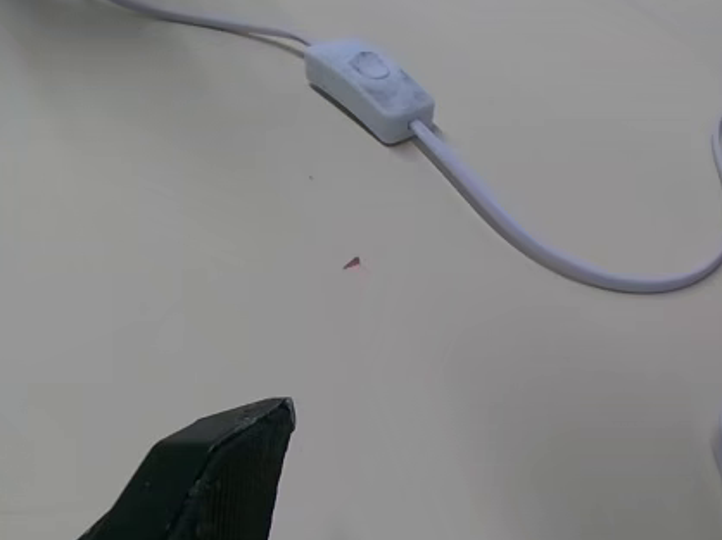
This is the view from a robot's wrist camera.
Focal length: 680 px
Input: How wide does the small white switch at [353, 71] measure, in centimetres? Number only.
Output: 2.7
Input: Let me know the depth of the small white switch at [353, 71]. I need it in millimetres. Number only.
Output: 262
